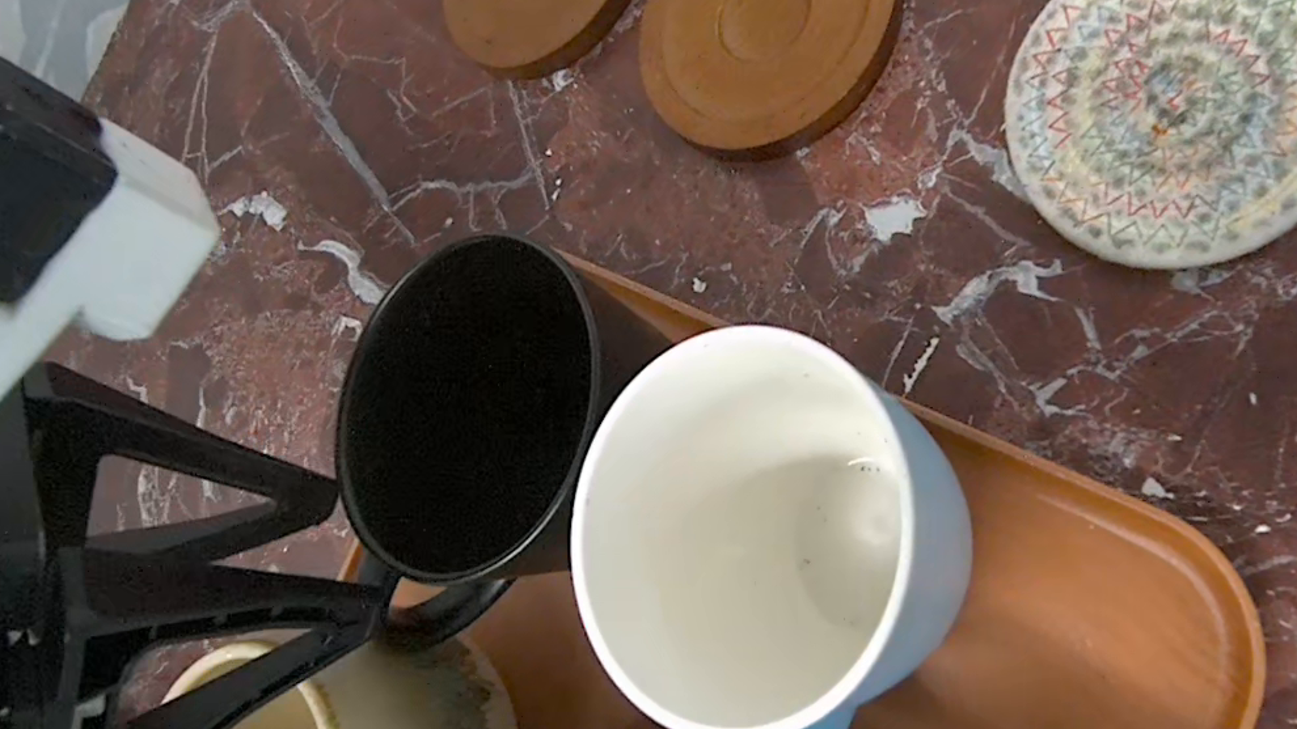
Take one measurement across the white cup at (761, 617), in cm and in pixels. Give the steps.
True span: about 8.1 cm
Endpoints: (578, 487), (873, 696)
Span in pixels = sqrt((873 - 578)^2 + (696 - 487)^2) = 362 px
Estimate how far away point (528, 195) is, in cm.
38.7
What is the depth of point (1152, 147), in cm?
27.5
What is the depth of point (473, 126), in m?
0.41
